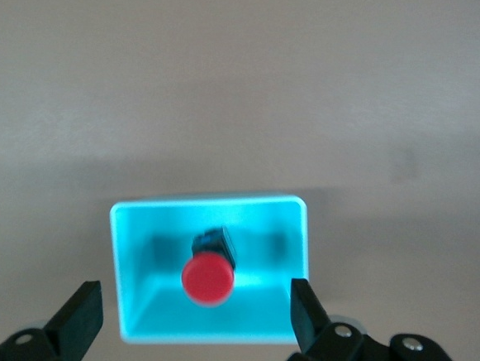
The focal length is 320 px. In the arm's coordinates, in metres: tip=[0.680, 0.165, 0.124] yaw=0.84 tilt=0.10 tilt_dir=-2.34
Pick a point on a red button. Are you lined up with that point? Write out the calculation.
Red button: pixel (207, 277)
Going straight down, the gripper lands at: (222, 219)
Offset right in the image ≈ -0.004 m
Offset up in the image ≈ -0.024 m
Image right, in the arm's axes = (cos(yaw), sin(yaw)) = (cos(0.84), sin(0.84)) = (0.667, 0.745)
Image up, in the arm's axes = (-sin(yaw), cos(yaw)) = (-0.745, 0.667)
Move = offset right × image right + offset up × image up = -0.004 × (0.667, 0.745) + (-0.024) × (-0.745, 0.667) = (0.015, -0.019) m
Goal = tip + move = (0.680, 0.165) + (0.015, -0.019) = (0.695, 0.146) m
Length of the move = √(0.015² + (-0.019)²) = 0.024 m
Lined up (within 0.02 m)? 0.024 ≥ 0.02, so no
